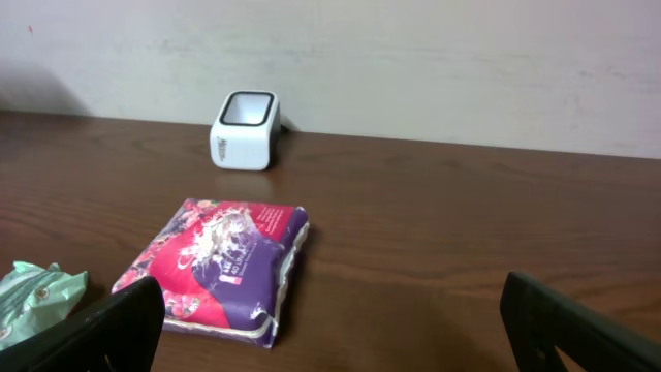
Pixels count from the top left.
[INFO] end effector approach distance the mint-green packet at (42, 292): 5.0in.
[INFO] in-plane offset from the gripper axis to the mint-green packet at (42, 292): 8.8in to the left; 4.4in down.
